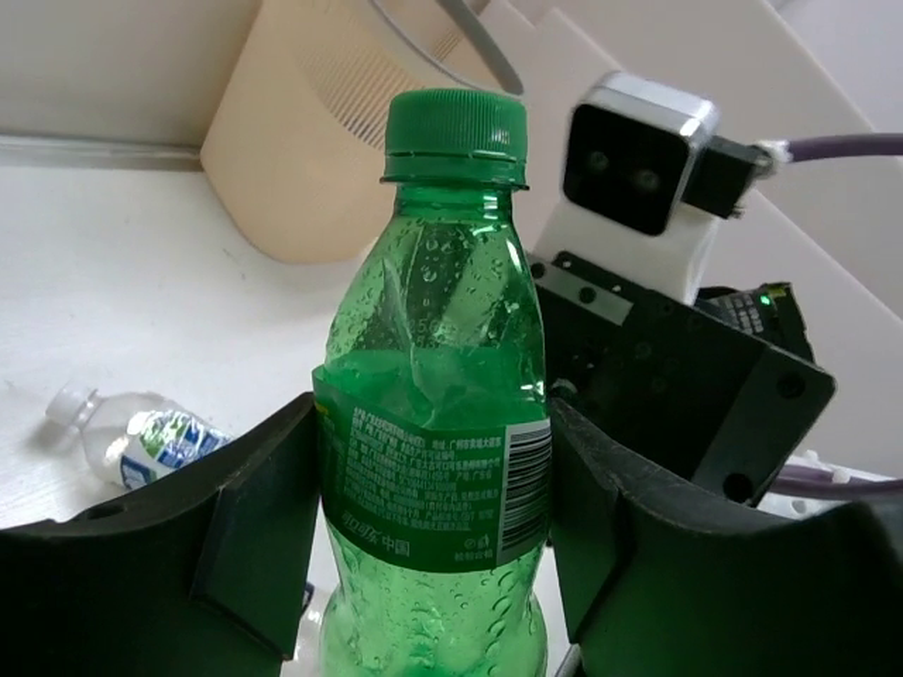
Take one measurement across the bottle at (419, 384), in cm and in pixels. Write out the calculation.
Physical size ≈ 5.0 cm
Opposite edges: (315, 387), (544, 381)
Size in pixels = √((544 - 315)² + (387 - 381)²) = 229 px
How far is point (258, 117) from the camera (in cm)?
56.9
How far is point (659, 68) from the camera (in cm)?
71.0
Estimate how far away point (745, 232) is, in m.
0.728
